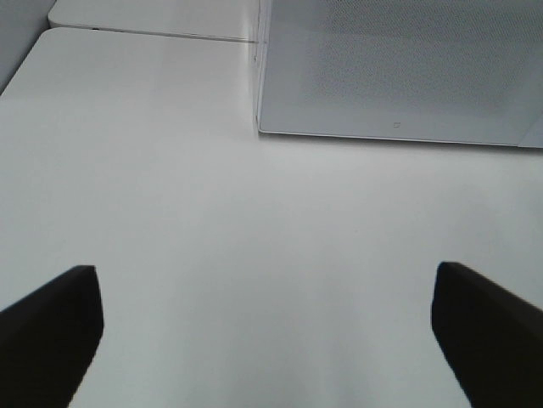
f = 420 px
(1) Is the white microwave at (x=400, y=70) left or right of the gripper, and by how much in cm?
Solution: Roughly 14.8 centimeters right.
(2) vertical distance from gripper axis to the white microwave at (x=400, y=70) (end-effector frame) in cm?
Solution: Just 2.7 centimeters up.
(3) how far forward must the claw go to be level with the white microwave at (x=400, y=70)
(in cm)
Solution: That'd be 37.0 centimeters.
